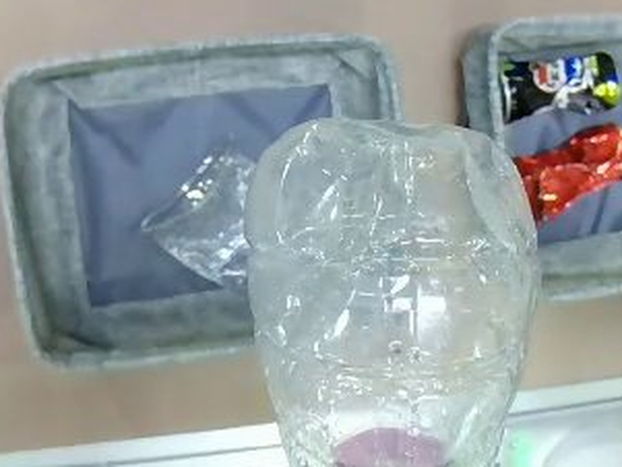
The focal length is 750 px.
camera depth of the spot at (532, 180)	23 inches.
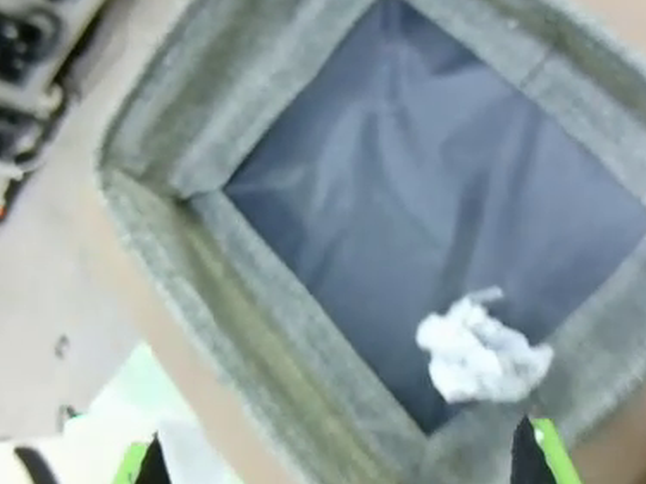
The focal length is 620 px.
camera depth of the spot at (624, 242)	11 inches.
